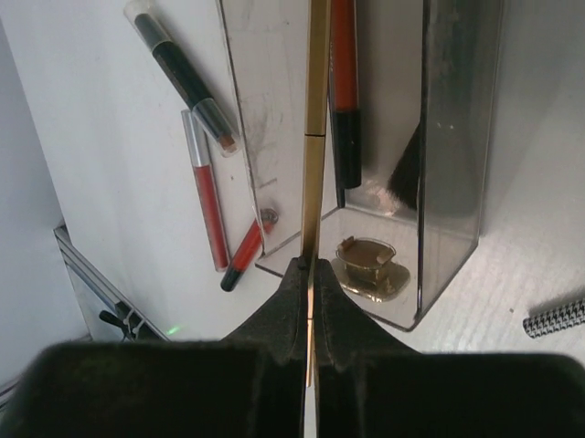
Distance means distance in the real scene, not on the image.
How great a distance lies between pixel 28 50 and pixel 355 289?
48.0 centimetres

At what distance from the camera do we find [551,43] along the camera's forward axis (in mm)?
128

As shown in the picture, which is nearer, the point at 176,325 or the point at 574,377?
the point at 574,377

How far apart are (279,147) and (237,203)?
0.417 feet

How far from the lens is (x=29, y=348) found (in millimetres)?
772

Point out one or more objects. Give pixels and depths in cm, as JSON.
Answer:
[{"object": "thin gold pencil", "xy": [315, 109], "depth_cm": 11.6}, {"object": "red-handled brush", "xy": [345, 91], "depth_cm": 17.7}]

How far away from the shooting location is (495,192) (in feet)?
0.53

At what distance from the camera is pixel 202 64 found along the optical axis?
0.26 m

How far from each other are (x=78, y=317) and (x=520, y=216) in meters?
0.87

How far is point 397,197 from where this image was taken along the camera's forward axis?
196 millimetres

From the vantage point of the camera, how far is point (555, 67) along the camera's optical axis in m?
0.13

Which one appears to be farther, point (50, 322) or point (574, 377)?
point (50, 322)

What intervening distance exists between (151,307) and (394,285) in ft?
1.41

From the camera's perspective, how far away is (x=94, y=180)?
0.48 m

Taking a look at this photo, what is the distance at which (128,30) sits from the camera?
0.30 m

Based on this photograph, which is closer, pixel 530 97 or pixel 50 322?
pixel 530 97

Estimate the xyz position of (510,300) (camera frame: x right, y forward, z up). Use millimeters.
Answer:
(101, 176, -38)

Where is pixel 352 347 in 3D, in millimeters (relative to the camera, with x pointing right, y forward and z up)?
(11, 72, -24)
